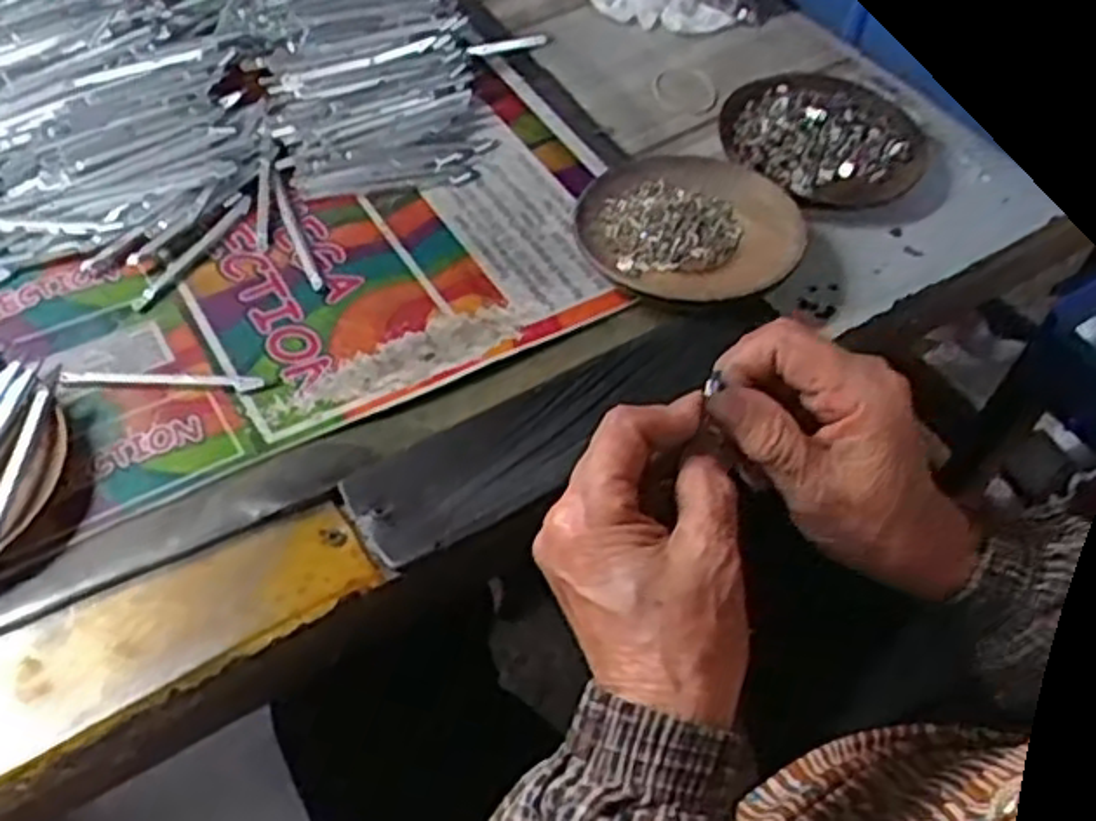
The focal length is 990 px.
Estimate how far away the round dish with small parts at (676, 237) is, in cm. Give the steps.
Opposite edges: (574, 225), (807, 225)
True span ≈ 12.1 cm
Apparent span = 807 - 574 = 233 px
Depth = focal length * true span / apparent span = 990 * 12.1 / 233 = 51.4 cm
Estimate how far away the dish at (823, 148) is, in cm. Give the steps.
Opposite edges: (739, 87), (905, 194)
True span ≈ 11.2 cm
Apparent span = sqrt((905 - 739)^2 + (194 - 87)^2) = 197 px
Depth = focal length * true span / apparent span = 990 * 11.2 / 197 = 56.3 cm
